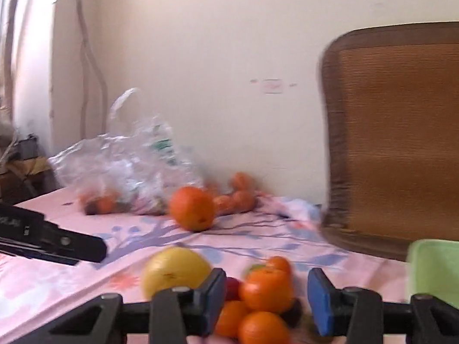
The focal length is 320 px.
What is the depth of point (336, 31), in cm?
44.3
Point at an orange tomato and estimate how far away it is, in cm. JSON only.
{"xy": [266, 287], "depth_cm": 22.0}
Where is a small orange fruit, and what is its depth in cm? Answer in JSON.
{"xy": [264, 334], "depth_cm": 19.5}
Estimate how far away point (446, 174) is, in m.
0.394
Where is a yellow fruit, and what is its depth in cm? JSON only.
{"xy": [175, 266], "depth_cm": 23.2}
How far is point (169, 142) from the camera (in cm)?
55.8
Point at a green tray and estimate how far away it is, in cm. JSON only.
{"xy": [441, 268], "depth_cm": 27.7}
